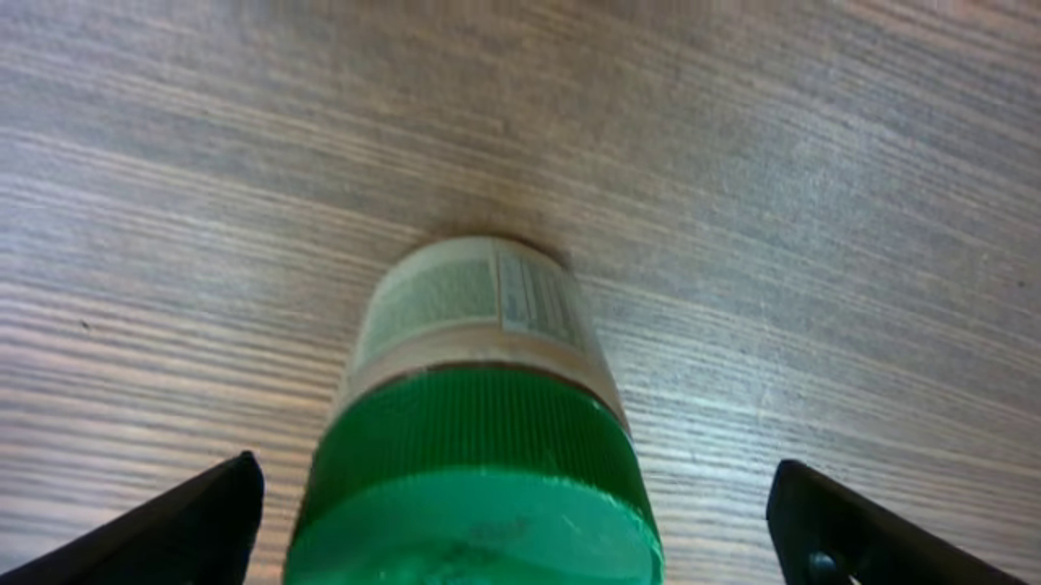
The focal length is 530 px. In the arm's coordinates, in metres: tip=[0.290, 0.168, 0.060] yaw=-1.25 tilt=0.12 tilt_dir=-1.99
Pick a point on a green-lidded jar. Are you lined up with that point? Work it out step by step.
Green-lidded jar: at (475, 486)
Where the gripper would land: (514, 484)
Error right in the image: about -0.006 m
Error up in the image: about 0.016 m
Image right, in the arm's axes = (cos(yaw), sin(yaw)) = (cos(-1.25), sin(-1.25)) = (0.315, -0.949)
Image up, in the arm's axes = (-sin(yaw), cos(yaw)) = (0.949, 0.315)
Move = error right * image right + error up * image up = -0.006 * (0.315, -0.949) + 0.016 * (0.949, 0.315) = (0.013, 0.011) m
New position = tip + move = (0.290, 0.168) + (0.013, 0.011) = (0.303, 0.179) m
Distance to move = sqrt(0.013^2 + 0.011^2) = 0.017 m
Lined up (within 0.02 m)? 0.017 < 0.02, so yes
